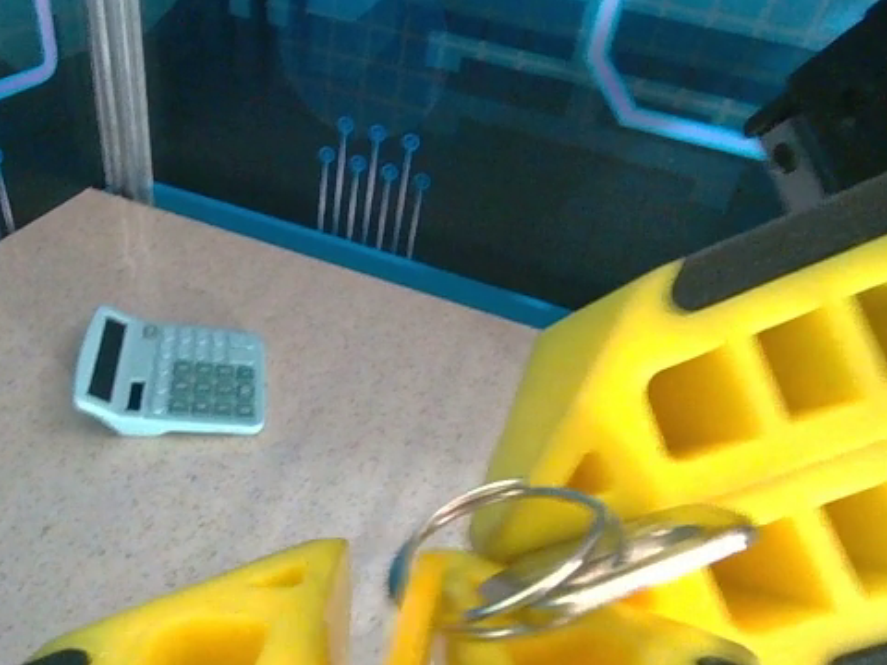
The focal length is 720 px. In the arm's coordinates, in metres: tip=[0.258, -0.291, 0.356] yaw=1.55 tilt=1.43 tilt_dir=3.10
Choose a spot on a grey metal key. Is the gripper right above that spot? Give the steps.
Grey metal key: pixel (677, 556)
Where the gripper would land: below the image
Offset right in the image ~ 0.023 m
Offset up in the image ~ -0.015 m (measured in the arm's xy plane; from this camera angle, the point appears above the landing spot)
Image right, in the arm's axes = (cos(yaw), sin(yaw)) = (cos(1.55), sin(1.55)) = (0.021, 1.000)
Image up, in the arm's axes = (-sin(yaw), cos(yaw)) = (-1.000, 0.021)
Move = offset right * image right + offset up * image up = 0.023 * (0.021, 1.000) + (-0.015) * (-1.000, 0.021) = (0.015, 0.023) m
Goal = tip + move = (0.258, -0.291) + (0.015, 0.023) = (0.273, -0.268) m
Distance to move = sqrt(0.015**2 + 0.023**2) = 0.027 m
Lined up (within 0.02 m)? 0.027 >= 0.02, so no
